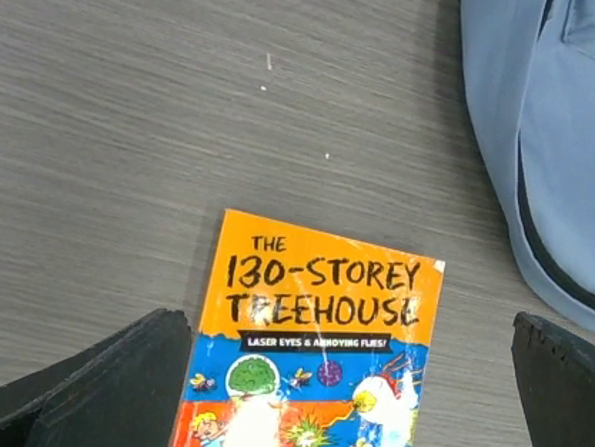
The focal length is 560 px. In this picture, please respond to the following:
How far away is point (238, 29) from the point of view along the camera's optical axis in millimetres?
346

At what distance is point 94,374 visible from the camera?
98 mm

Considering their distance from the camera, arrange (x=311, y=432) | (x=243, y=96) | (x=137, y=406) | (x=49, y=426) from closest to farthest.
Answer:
(x=49, y=426)
(x=137, y=406)
(x=311, y=432)
(x=243, y=96)

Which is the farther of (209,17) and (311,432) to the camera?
(209,17)

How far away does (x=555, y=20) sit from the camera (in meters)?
0.33

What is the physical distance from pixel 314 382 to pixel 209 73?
187mm

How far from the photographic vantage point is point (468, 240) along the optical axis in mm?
358

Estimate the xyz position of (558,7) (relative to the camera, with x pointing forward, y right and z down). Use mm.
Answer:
(327, 157, -130)

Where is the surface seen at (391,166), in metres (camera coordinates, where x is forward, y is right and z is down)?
(0.354, 0.060, -0.036)

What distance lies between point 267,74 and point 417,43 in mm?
104

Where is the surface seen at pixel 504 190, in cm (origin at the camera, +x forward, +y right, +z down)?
(31.4, 12.0, -1.9)

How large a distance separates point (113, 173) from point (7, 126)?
0.06 metres

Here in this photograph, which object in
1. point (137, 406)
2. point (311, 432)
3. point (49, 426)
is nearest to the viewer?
point (49, 426)

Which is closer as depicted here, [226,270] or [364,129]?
[226,270]

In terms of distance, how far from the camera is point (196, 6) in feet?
1.12

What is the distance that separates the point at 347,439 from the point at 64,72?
0.25 m

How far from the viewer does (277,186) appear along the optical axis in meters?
0.34

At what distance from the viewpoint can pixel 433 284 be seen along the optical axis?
32.1cm

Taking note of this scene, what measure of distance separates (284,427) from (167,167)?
0.16 meters

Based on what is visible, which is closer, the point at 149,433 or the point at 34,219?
the point at 149,433

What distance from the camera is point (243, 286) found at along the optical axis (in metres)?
0.30

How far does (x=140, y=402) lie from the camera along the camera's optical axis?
0.12 meters
